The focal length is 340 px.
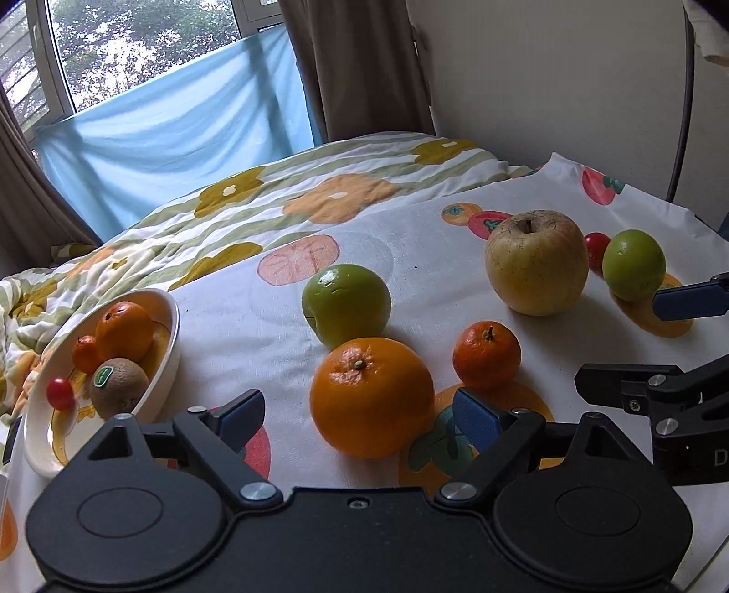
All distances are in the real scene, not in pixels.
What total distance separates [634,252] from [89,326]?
480 mm

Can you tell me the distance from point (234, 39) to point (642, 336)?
5.494ft

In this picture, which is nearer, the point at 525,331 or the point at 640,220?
the point at 525,331

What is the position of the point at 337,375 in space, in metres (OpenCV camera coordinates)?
(-0.009, 0.026, 0.151)

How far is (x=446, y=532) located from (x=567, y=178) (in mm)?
422

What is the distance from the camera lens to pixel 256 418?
0.13 m

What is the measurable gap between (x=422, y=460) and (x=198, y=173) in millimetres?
1572

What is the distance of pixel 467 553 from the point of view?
0.147ft

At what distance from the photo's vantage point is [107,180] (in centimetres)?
116.1

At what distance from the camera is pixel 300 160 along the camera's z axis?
1073 mm

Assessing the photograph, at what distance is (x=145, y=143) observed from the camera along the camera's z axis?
1.15m

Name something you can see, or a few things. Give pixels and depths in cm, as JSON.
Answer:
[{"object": "green apple", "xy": [346, 304], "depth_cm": 19.6}, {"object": "large orange", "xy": [372, 397], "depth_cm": 14.3}, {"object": "cream bowl", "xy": [171, 319], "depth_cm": 23.9}, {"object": "mandarin", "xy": [486, 356], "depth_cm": 16.6}]

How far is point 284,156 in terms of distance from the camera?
1.44 meters

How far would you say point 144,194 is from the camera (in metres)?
1.28

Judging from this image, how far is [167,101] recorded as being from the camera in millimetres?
1084

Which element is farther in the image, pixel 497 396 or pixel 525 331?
pixel 525 331

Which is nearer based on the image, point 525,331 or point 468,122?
point 525,331

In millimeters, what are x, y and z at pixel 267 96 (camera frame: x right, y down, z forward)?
(-406, -981, 1244)
